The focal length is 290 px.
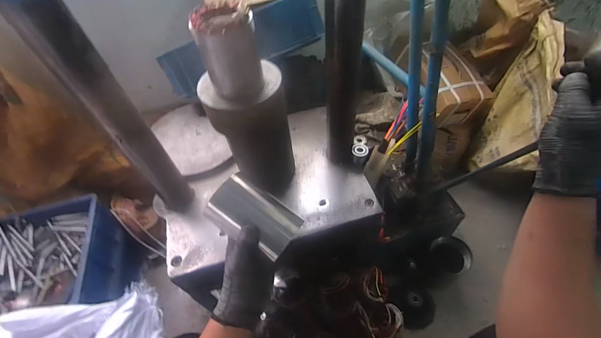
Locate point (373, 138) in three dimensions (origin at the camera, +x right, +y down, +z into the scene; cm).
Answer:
(22.4, -9.1, 87.7)

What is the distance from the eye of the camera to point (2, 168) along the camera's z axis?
3.062 feet

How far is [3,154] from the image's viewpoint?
92.5cm

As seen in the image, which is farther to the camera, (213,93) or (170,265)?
(170,265)

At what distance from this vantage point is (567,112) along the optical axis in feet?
0.938

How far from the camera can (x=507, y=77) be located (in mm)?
979

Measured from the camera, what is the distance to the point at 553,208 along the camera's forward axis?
31.3 cm

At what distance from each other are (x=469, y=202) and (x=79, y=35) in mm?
1253

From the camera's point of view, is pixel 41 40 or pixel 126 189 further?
pixel 126 189

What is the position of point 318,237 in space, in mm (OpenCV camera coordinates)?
(57, 211, 880)

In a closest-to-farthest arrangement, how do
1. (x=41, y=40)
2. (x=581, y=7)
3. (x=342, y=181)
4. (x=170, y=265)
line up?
1. (x=41, y=40)
2. (x=170, y=265)
3. (x=342, y=181)
4. (x=581, y=7)

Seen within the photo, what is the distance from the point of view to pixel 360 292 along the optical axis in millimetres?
759

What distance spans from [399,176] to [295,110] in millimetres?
387

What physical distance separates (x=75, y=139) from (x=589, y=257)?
4.362 ft

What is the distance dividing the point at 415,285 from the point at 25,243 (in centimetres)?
119.4

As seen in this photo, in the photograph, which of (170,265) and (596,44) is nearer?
(170,265)

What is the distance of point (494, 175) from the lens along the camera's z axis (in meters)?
0.982

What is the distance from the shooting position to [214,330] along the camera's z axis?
1.364 feet

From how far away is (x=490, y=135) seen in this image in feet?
3.473

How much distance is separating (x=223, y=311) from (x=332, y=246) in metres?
0.511

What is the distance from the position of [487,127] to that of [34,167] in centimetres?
155.2

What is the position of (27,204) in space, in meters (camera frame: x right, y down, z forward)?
(-1.003, 0.132, 1.119)

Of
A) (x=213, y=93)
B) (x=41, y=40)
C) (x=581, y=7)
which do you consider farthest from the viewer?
(x=581, y=7)
